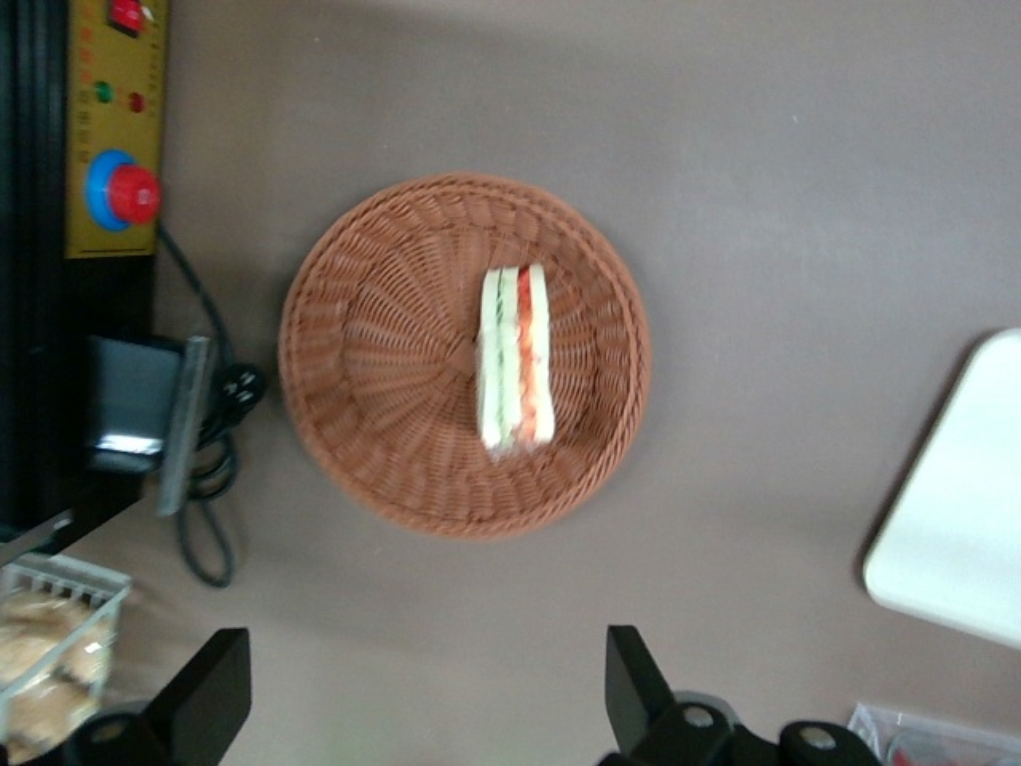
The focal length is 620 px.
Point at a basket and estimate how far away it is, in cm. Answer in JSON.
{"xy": [380, 311], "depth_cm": 52.2}
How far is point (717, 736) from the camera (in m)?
0.10
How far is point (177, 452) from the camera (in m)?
0.49
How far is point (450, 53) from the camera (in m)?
0.49
